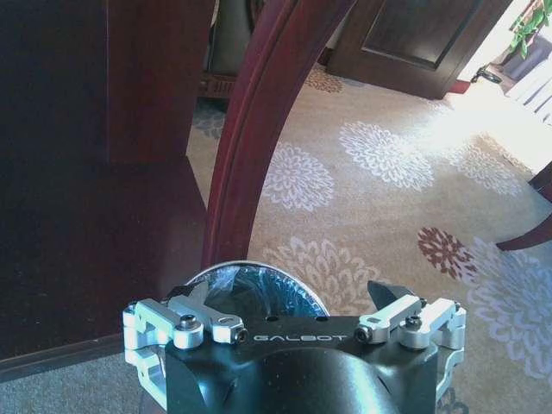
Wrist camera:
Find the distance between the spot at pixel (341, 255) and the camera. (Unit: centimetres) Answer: ~91.3 centimetres
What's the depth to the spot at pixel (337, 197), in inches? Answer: ~42.8 inches
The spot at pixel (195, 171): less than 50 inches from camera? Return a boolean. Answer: true
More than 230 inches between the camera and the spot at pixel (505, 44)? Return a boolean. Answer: false
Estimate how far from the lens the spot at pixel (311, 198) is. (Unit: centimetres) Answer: ~103.9 centimetres
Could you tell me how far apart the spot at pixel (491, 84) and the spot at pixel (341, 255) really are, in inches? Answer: ~115.7 inches
